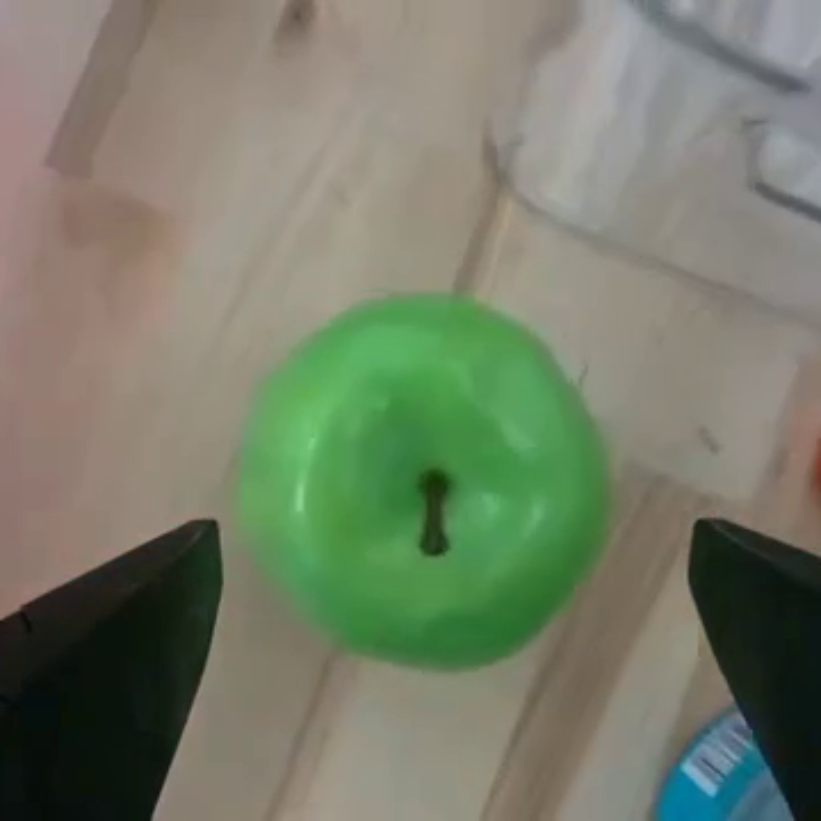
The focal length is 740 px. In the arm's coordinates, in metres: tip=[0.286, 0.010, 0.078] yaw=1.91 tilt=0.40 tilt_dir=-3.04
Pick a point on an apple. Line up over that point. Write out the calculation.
Apple: at (427, 482)
Spot straight below the gripper: (436, 528)
Gap right in the image ≈ -0.001 m
Gap up in the image ≈ 0.008 m
Image right, in the arm's axes = (cos(yaw), sin(yaw)) = (cos(1.91), sin(1.91)) = (-0.333, 0.943)
Image up, in the arm's axes = (-sin(yaw), cos(yaw)) = (-0.943, -0.333)
Move = gap right × image right + gap up × image up = -0.001 × (-0.333, 0.943) + 0.008 × (-0.943, -0.333) = (-0.007, -0.004) m
Goal = tip + move = (0.286, 0.010) + (-0.007, -0.004) = (0.279, 0.006) m
Distance to move = √((-0.007)² + (-0.004)²) = 0.008 m
Already lined up (within 0.02 m)? 0.008 < 0.02, so yes
